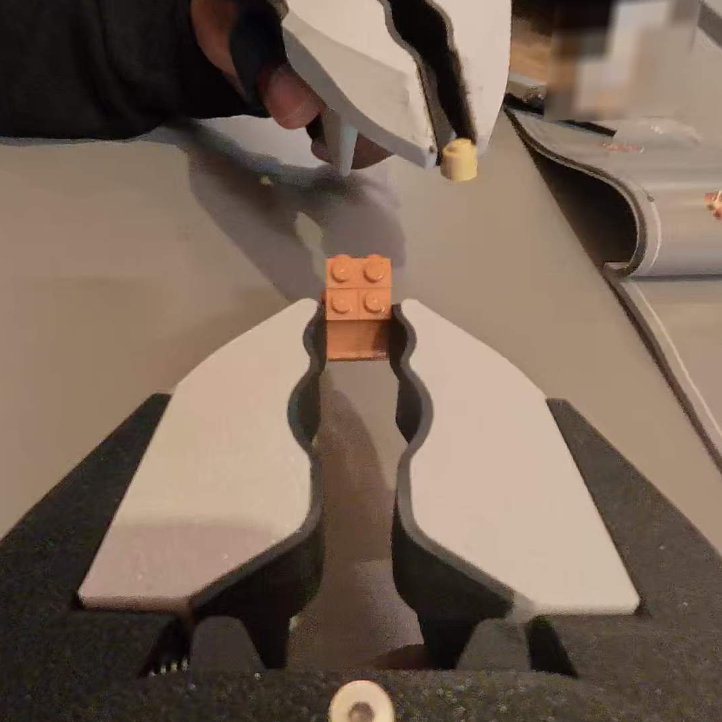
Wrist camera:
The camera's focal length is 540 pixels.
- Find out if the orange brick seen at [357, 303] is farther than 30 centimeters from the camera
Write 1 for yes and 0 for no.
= 0
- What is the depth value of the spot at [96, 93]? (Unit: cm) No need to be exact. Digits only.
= 25
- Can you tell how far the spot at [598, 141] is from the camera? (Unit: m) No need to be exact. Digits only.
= 0.33
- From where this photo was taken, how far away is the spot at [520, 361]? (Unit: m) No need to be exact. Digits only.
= 0.23
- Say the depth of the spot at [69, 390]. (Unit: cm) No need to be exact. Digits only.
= 19
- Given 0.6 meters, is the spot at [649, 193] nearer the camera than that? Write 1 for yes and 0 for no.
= 1
